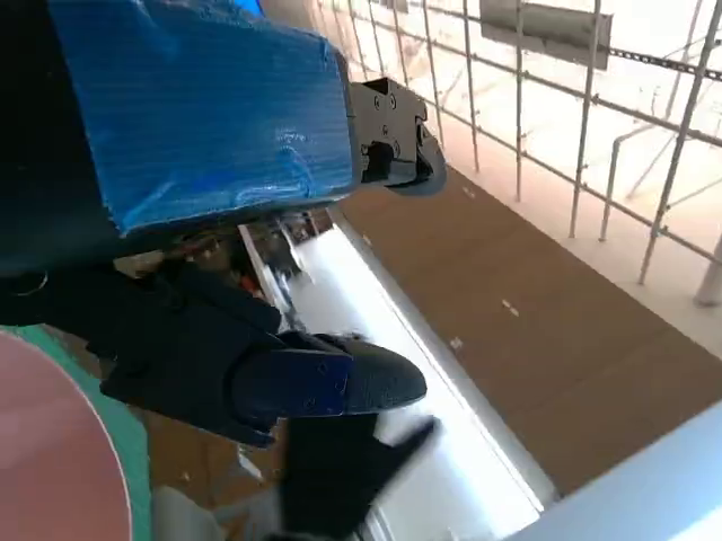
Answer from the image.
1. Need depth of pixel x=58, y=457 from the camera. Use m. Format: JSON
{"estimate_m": 0.33}
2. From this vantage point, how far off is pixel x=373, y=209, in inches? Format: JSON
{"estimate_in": 126}
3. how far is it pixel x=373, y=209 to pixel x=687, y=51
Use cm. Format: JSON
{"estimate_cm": 194}
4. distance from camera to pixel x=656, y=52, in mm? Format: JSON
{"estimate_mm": 2310}
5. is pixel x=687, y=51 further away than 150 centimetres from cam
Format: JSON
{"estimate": true}
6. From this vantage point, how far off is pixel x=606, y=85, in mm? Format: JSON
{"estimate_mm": 2654}
